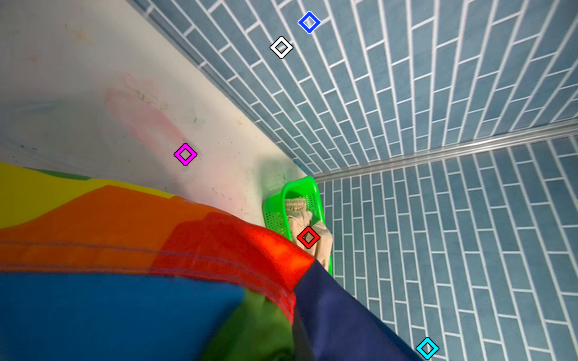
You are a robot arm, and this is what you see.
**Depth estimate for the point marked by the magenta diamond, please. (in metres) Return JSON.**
{"result_m": 0.423}

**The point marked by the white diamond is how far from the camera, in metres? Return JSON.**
{"result_m": 0.444}

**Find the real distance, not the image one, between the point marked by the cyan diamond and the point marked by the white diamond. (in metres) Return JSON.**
{"result_m": 0.888}

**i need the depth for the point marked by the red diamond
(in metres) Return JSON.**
{"result_m": 0.688}

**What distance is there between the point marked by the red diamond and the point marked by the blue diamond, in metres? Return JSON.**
{"result_m": 0.540}

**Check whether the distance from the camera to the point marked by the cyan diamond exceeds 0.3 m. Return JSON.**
{"result": true}

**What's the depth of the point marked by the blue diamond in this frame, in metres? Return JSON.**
{"result_m": 0.396}

